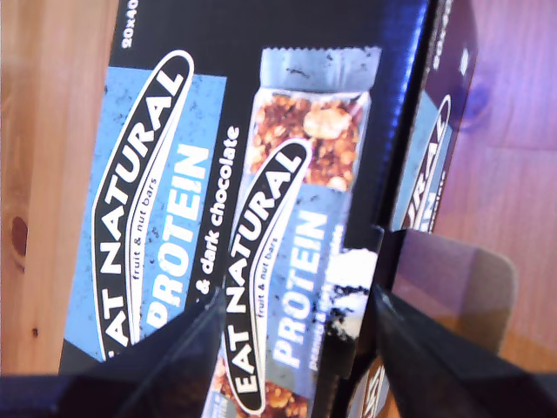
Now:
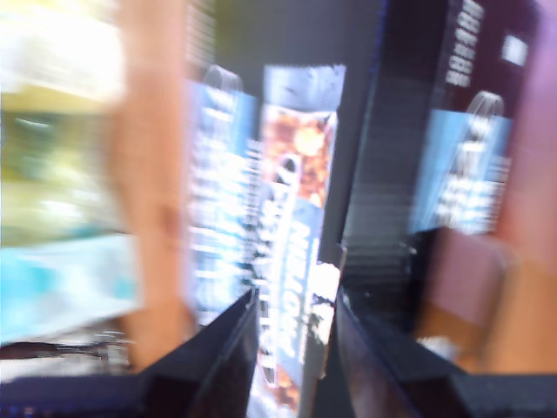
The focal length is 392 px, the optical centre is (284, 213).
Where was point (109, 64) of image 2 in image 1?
out of view
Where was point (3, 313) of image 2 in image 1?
out of view
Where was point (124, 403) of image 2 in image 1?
on the gripper
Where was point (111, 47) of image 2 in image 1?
out of view
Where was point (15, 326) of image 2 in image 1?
out of view
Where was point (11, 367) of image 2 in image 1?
out of view
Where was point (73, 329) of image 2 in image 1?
out of view
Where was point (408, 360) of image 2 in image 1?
on the gripper
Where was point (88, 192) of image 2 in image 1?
out of view
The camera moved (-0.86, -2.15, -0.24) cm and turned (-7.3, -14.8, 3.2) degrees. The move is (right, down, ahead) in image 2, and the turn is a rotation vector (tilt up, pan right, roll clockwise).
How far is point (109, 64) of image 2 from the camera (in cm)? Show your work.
In image 1: out of view, so can't triangulate
Depth by eye ≈ 45.0 cm
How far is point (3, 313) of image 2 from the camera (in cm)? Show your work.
In image 1: out of view, so can't triangulate
Depth by eye ≈ 42.3 cm
